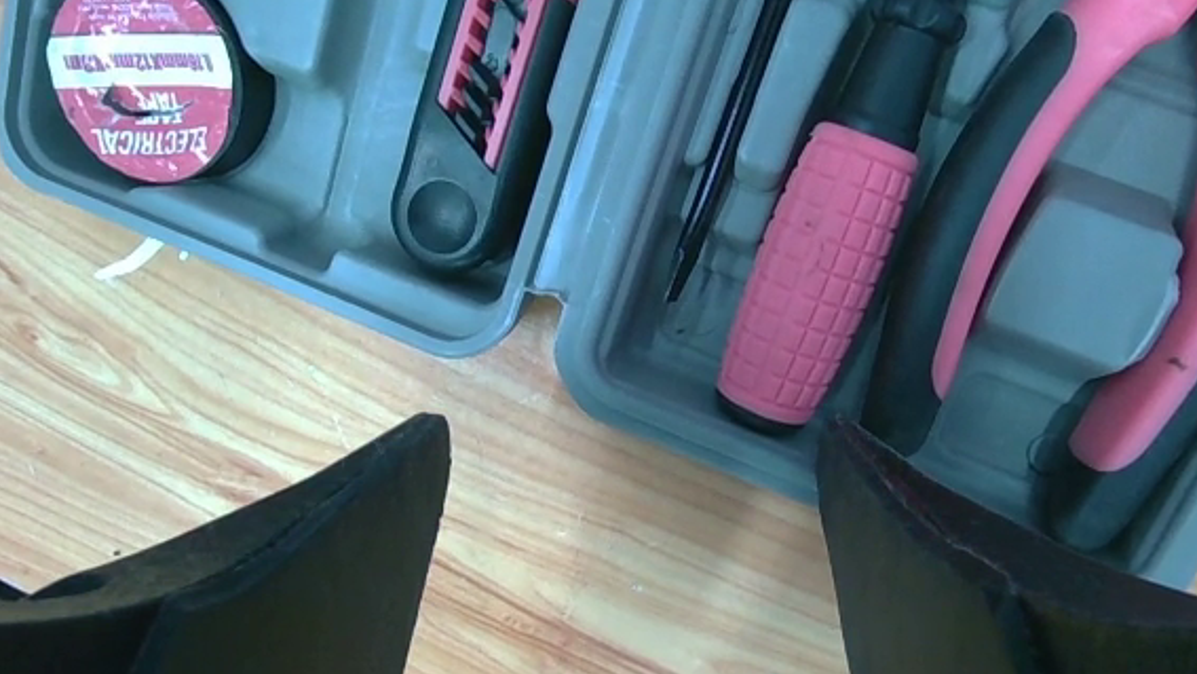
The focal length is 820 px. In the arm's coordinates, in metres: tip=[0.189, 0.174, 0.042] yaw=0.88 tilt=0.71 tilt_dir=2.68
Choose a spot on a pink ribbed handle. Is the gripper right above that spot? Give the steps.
Pink ribbed handle: pixel (828, 239)
Where the gripper would land: (637, 428)
Gap right in the image: about 0.033 m
Gap up in the image: about 0.037 m
Image right, in the arm's axes = (cos(yaw), sin(yaw)) = (cos(0.88), sin(0.88)) = (0.637, 0.771)
Image up, in the arm's axes = (-sin(yaw), cos(yaw)) = (-0.771, 0.637)
Move = gap right * image right + gap up * image up = 0.033 * (0.637, 0.771) + 0.037 * (-0.771, 0.637) = (-0.008, 0.049) m
Goal = tip + move = (0.189, 0.174) + (-0.008, 0.049) = (0.181, 0.223) m
Length of the move = sqrt((-0.008)^2 + 0.049^2) = 0.050 m
Lined up (within 0.02 m)? 0.050 >= 0.02, so no
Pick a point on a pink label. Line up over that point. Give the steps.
Pink label: pixel (138, 55)
Where the gripper would land: (637, 428)
Gap right in the image: about -0.105 m
Gap up in the image: about 0.071 m
Image right, in the arm's axes = (cos(yaw), sin(yaw)) = (cos(0.88), sin(0.88)) = (0.637, 0.771)
Image up, in the arm's axes = (-sin(yaw), cos(yaw)) = (-0.771, 0.637)
Move = gap right * image right + gap up * image up = -0.105 * (0.637, 0.771) + 0.071 * (-0.771, 0.637) = (-0.122, -0.036) m
Goal = tip + move = (0.189, 0.174) + (-0.122, -0.036) = (0.067, 0.138) m
Length of the move = sqrt((-0.122)^2 + (-0.036)^2) = 0.127 m
Lined up to begin with (within 0.02 m)? 0.127 >= 0.02, so no
